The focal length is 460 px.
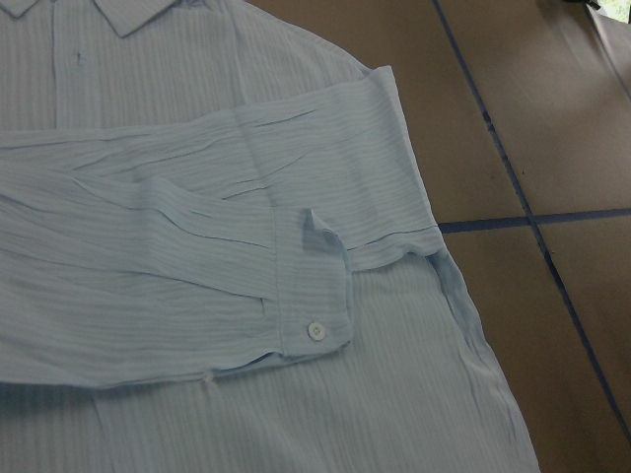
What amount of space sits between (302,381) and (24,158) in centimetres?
21.3

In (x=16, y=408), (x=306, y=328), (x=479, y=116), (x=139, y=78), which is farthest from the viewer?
(x=479, y=116)

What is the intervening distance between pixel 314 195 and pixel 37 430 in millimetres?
231

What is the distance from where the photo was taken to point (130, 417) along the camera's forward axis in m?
0.238

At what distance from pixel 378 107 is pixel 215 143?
174 millimetres

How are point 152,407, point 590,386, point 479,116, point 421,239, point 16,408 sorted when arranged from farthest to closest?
point 479,116 → point 590,386 → point 421,239 → point 152,407 → point 16,408

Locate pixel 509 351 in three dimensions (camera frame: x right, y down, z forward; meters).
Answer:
(0.164, 0.095, 0.390)

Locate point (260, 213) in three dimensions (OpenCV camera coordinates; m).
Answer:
(-0.040, -0.019, 0.328)

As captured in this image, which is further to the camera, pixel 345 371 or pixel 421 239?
pixel 421 239

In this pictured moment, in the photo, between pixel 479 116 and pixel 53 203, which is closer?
pixel 53 203

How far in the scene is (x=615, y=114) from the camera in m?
0.694

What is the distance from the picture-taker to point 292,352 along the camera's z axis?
293mm

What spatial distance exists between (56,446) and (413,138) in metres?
0.373

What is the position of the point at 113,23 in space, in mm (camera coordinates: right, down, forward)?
(-149, -159, 337)

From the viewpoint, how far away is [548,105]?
1.976 feet

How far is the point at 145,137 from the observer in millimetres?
312

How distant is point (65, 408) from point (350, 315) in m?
0.182

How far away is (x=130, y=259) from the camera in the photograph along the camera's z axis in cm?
27.1

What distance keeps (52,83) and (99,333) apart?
0.169 metres

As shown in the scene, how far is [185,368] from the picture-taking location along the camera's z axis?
25.9 centimetres

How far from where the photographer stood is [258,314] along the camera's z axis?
0.294 metres

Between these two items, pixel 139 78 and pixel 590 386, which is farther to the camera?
pixel 590 386

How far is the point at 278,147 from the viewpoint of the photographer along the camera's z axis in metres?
0.363
